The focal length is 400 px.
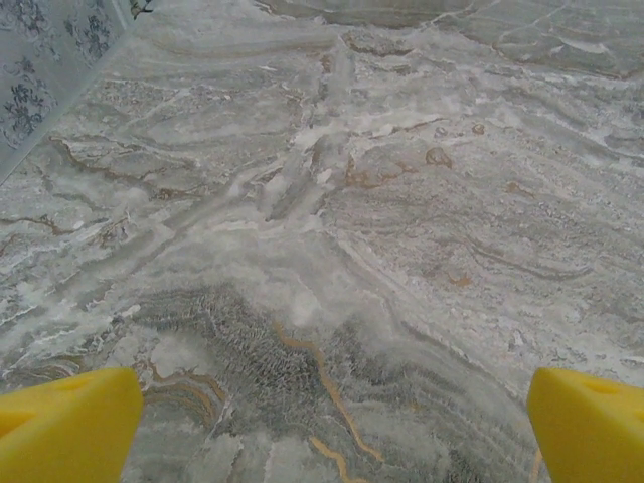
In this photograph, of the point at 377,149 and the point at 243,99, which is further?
the point at 243,99

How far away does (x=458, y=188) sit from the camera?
196 millimetres

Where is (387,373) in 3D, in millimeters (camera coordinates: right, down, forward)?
(22, 48, 144)

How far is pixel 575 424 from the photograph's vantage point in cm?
7.7

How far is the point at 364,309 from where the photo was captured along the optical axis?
160mm

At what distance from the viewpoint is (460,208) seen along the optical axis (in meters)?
0.188

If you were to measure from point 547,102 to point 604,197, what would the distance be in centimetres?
7.6

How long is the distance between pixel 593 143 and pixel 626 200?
0.135ft

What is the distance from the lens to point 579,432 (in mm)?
75

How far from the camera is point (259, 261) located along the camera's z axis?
0.580 ft

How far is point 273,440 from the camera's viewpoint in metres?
0.133

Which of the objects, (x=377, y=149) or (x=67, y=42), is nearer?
(x=377, y=149)

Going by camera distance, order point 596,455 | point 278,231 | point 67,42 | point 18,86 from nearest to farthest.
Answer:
point 596,455, point 278,231, point 18,86, point 67,42

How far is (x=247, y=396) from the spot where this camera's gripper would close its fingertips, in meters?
0.062

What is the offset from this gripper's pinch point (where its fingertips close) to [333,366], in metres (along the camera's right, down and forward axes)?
(0.001, 0.011, 0.054)

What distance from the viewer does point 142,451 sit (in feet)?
0.438

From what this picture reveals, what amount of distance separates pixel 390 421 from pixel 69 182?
0.672ft

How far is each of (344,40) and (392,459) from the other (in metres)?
0.271

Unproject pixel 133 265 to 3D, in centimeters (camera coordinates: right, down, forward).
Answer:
(-8.9, 1.1, 18.0)

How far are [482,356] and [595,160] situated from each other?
0.425 ft

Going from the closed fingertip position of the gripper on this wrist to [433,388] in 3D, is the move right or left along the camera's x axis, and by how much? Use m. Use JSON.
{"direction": "right", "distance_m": 0.037}

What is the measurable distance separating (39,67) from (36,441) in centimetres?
36.6

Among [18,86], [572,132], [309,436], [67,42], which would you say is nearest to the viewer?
[309,436]

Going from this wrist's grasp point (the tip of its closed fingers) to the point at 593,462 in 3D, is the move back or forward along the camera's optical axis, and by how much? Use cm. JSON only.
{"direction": "back", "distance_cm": 2.1}

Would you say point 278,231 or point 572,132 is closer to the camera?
point 278,231

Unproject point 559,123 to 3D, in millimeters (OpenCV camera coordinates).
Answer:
(131, -67, 220)

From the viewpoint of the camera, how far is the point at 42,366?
154mm
